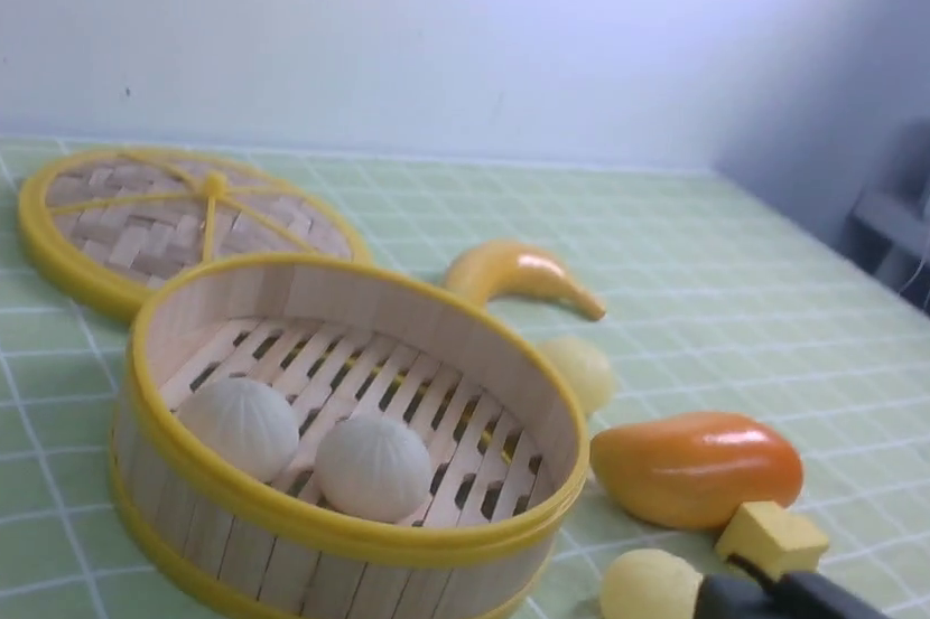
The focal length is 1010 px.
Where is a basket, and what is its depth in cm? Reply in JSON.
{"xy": [364, 341], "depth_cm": 55.3}
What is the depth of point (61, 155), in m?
0.701
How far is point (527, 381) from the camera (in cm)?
51.9
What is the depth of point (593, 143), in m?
1.015
